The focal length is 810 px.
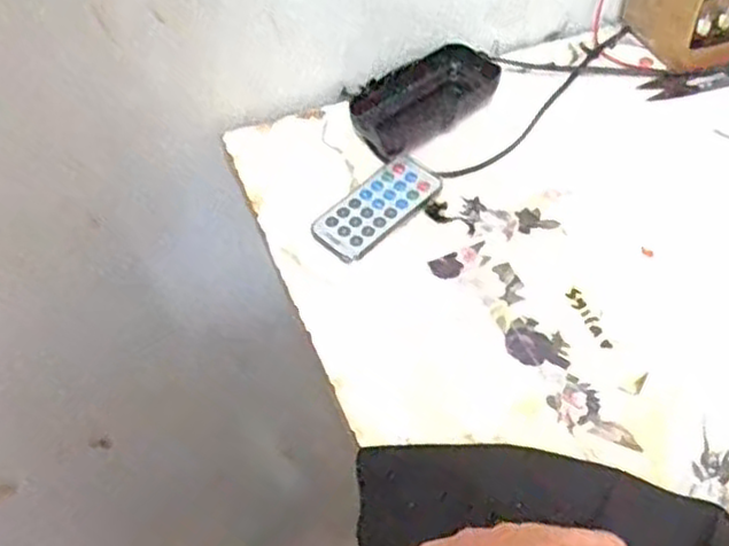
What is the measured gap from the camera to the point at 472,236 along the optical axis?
19.04 inches

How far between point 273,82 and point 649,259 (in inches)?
10.83

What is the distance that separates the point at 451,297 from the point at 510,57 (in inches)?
8.71

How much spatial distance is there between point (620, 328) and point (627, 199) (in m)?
0.10

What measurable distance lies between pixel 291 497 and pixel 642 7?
25.84 inches

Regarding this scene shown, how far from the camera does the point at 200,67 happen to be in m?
0.54

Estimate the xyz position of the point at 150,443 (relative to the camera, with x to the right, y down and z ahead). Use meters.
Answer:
(-0.220, 0.176, 0.845)

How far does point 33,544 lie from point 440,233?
58.7 centimetres

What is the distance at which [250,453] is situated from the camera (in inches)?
36.12

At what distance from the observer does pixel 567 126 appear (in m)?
0.54

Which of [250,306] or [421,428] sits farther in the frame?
[250,306]

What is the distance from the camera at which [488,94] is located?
0.55 m

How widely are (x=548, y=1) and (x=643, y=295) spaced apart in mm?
244

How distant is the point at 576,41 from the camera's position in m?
0.59

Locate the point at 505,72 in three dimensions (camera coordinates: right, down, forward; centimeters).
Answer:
(9.9, -13.9, 55.7)

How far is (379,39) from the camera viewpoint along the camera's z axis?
1.811 feet

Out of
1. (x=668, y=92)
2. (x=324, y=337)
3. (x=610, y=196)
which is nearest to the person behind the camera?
(x=324, y=337)

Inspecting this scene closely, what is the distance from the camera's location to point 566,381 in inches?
16.58

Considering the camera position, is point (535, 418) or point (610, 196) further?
point (610, 196)

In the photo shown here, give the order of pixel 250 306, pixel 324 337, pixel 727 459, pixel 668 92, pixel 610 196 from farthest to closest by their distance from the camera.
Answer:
pixel 250 306
pixel 668 92
pixel 610 196
pixel 324 337
pixel 727 459

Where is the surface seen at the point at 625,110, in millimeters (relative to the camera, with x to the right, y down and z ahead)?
(180, -112, 548)

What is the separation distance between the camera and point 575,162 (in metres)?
0.52

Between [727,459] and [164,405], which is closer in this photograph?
[727,459]
